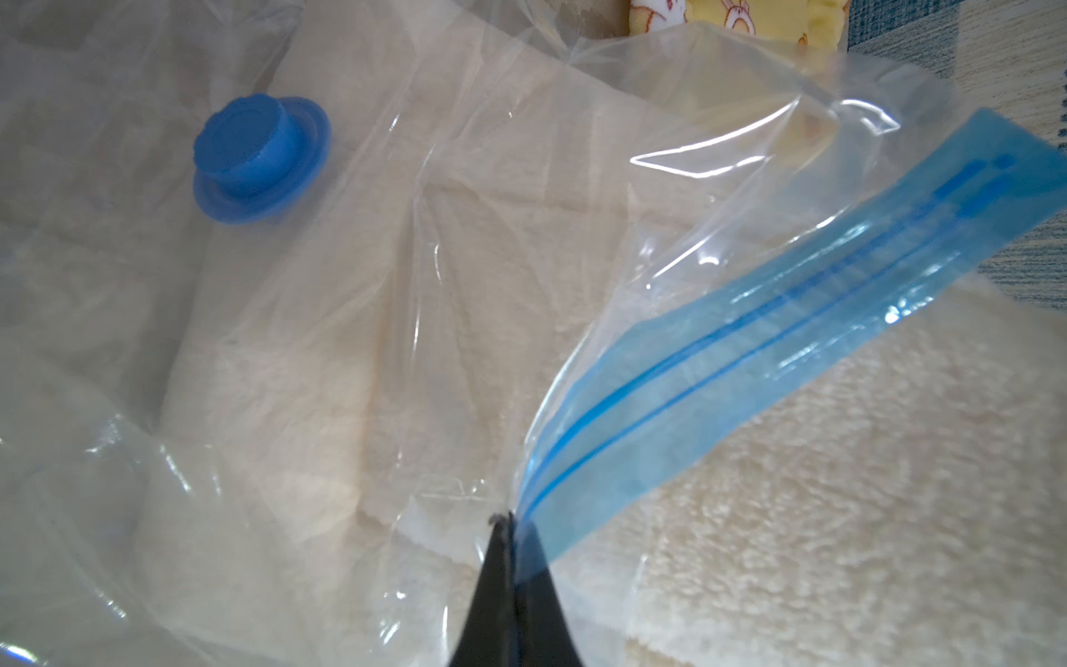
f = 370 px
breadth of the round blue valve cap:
0.056 m
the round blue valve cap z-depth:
0.157 m
